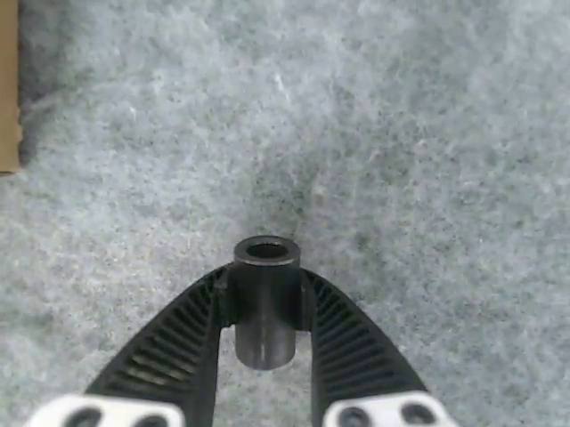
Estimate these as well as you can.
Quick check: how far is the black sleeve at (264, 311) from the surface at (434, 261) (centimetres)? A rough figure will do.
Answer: 7 centimetres
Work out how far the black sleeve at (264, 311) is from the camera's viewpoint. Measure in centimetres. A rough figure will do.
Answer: 12 centimetres
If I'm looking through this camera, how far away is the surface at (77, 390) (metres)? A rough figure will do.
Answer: 0.15 metres
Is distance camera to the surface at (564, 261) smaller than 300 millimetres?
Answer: Yes
